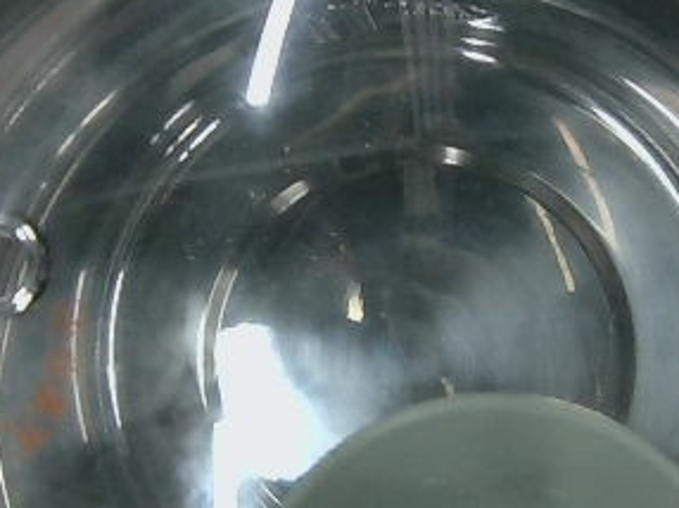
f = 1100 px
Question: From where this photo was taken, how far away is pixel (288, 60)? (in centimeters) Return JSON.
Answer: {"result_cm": 22.5}

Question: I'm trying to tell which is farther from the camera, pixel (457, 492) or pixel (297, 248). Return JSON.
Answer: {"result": "pixel (297, 248)"}

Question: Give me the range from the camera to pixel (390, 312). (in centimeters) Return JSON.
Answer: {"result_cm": 28.7}

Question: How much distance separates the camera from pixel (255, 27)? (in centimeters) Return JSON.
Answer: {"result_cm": 21.8}

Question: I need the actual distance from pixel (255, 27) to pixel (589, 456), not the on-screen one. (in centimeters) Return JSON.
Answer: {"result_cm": 10.9}

